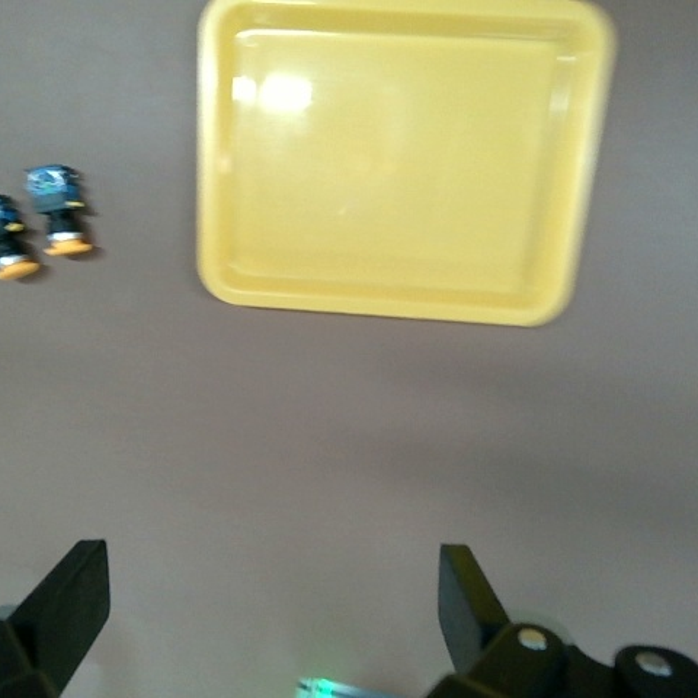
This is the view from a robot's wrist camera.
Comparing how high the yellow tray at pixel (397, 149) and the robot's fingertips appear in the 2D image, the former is higher.
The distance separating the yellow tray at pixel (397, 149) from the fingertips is 42.3 cm.
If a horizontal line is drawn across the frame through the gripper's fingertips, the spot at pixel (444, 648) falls below it.
